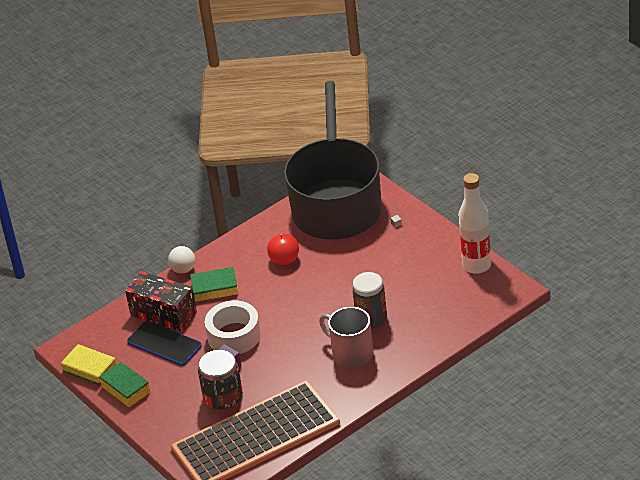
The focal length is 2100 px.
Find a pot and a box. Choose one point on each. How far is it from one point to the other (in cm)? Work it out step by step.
Pot: pixel (333, 183), depth ≈ 455.5 cm
Box: pixel (161, 301), depth ≈ 422.7 cm
Difference across the image ≈ 42.7 cm
Depth difference = 455.5 − 422.7 = 32.8 cm
Straight-line distance = √(difference across the image² + depth difference²) = √(42.7² + 32.8²) = 53.8 cm
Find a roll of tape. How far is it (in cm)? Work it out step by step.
Pixel: (231, 316)
Opposite edges: (206, 327), (259, 327)
Span in pixels = 259 − 206 = 53 px
Real span ≈ 10.6 cm
Depth = focal length × real span / span in pixels = 2100 × 10.6 / 53 = 420.0 cm
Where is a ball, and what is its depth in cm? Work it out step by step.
Pixel: (181, 259)
Opposite edges: (168, 259), (194, 259)
Span in pixels = 194 − 168 = 26 px
Real span ≈ 5.4 cm
Depth = focal length × real span / span in pixels = 2100 × 5.4 / 26 = 436.2 cm
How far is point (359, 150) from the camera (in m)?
4.486
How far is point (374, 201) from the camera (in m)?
4.416
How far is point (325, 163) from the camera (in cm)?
453.2
